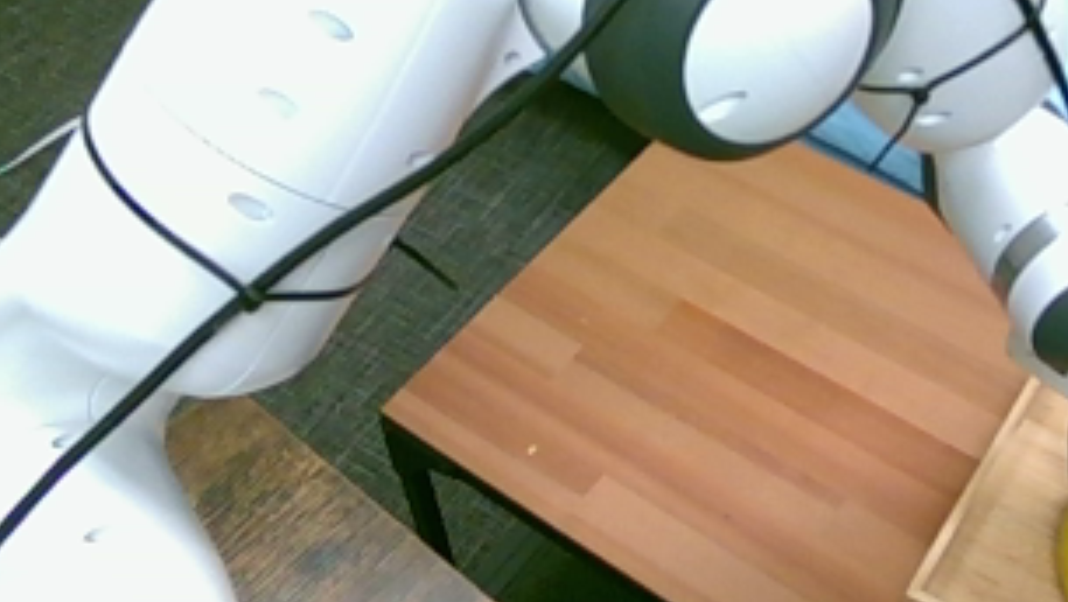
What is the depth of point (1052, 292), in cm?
78.0
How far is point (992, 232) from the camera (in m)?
0.821
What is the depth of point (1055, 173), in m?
0.818
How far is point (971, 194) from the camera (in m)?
0.837
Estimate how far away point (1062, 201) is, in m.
0.802
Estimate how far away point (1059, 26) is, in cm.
60.0
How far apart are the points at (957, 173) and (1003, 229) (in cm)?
4.6
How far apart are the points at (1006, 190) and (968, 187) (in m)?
0.026
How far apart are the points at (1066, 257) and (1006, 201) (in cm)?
5.5
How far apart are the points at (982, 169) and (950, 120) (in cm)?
23.4
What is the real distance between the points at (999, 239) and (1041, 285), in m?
0.042
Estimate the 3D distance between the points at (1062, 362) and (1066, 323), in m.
0.031
